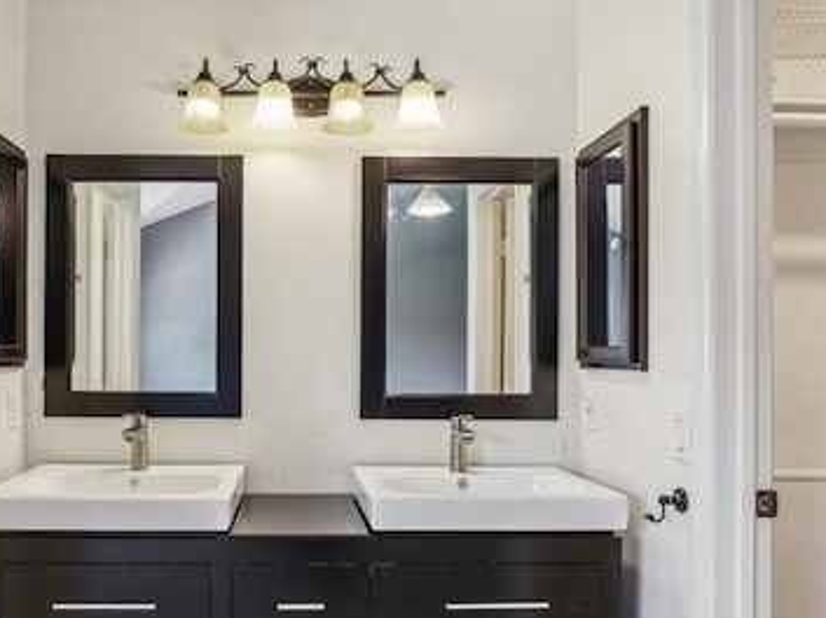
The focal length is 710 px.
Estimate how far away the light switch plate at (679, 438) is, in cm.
158.3
